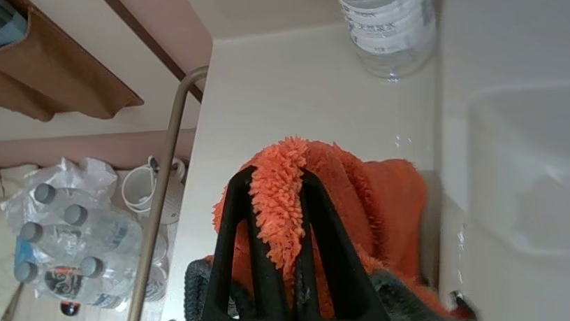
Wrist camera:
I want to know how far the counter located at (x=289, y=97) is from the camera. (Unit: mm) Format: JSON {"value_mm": 438}
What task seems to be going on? Picking up or wiping with a cloth
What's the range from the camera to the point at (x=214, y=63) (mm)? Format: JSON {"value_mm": 485}
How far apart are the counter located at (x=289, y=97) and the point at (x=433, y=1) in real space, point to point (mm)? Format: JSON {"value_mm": 141}
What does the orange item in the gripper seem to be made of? It seems to be made of soft, fluffy fabric, like a microfiber towel.
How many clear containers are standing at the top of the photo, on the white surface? There is one clear container there.
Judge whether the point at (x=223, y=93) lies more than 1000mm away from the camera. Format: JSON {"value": false}
